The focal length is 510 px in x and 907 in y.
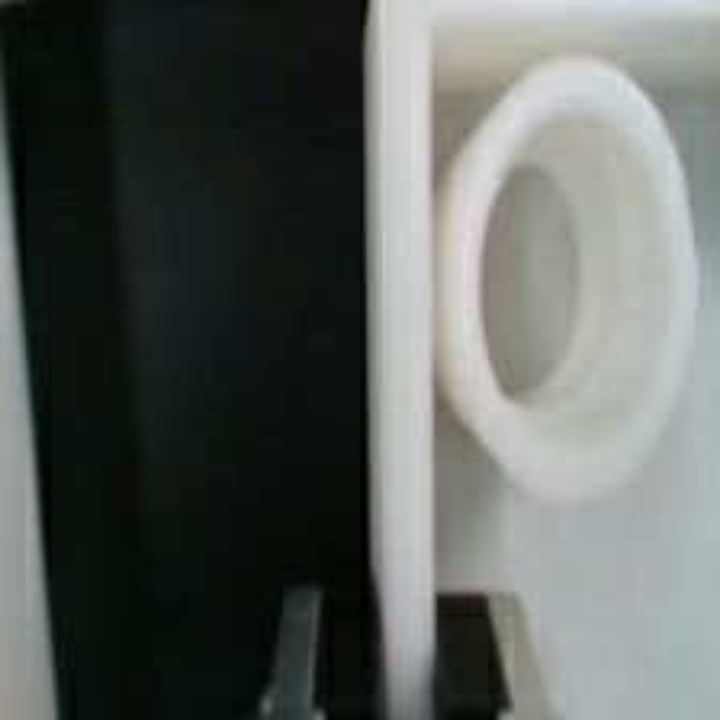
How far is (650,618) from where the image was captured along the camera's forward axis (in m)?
0.09

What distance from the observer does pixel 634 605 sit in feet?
0.28
